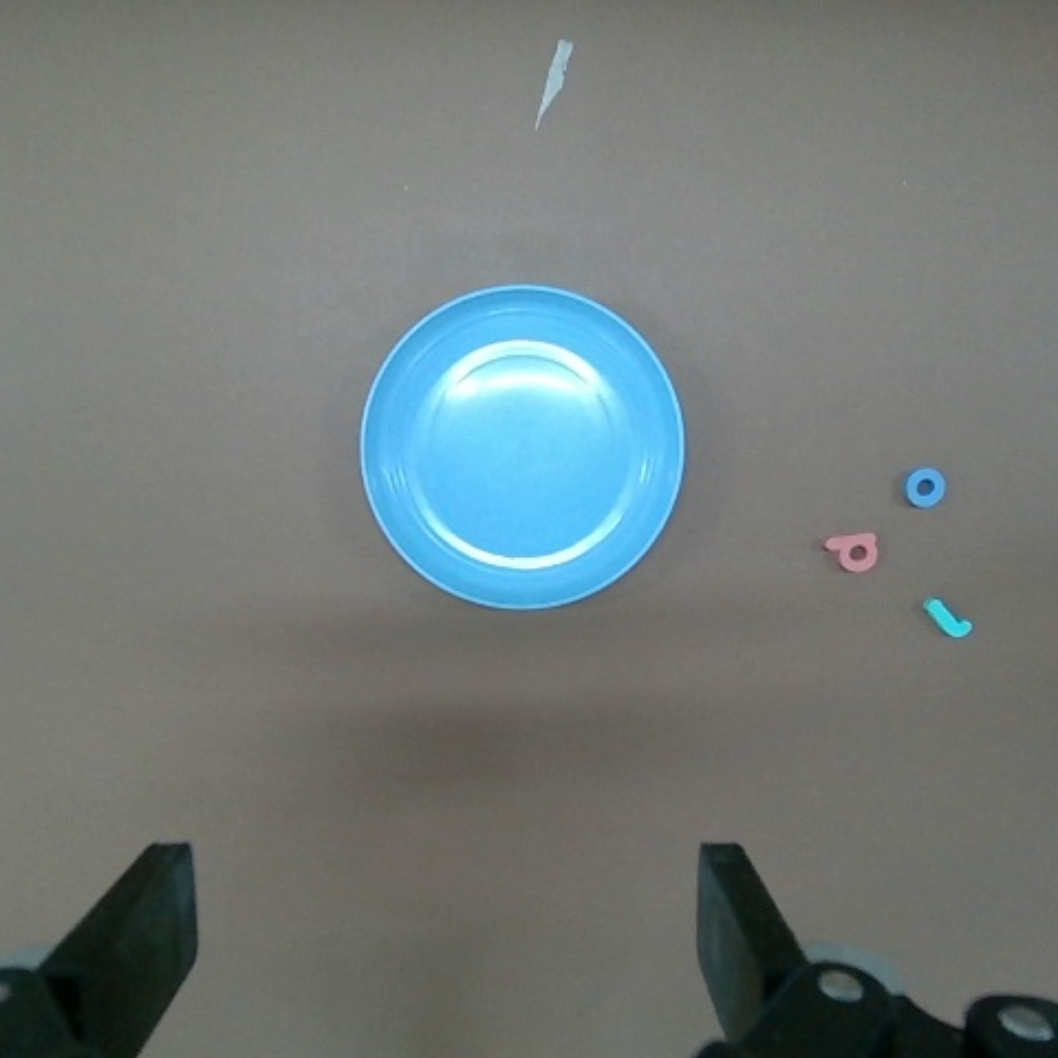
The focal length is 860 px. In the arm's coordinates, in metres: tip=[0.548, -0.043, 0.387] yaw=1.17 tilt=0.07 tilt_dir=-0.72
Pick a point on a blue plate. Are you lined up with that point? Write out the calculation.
Blue plate: at (523, 417)
Going straight down, the gripper lands at: (500, 541)
Gap right in the picture ≈ 0.016 m
Gap up in the picture ≈ 0.078 m
Picture right, in the arm's axes = (cos(yaw), sin(yaw)) = (cos(1.17), sin(1.17)) = (0.390, 0.921)
Picture up, in the arm's axes = (-sin(yaw), cos(yaw)) = (-0.921, 0.390)
Move = gap right * picture right + gap up * picture up = 0.016 * (0.390, 0.921) + 0.078 * (-0.921, 0.390) = (-0.066, 0.045) m
Target = tip + move = (0.548, -0.043) + (-0.066, 0.045) = (0.482, 0.002) m
Distance to move = sqrt((-0.066)^2 + 0.045^2) = 0.080 m
Lined up (within 0.02 m)? 0.080 >= 0.02, so no
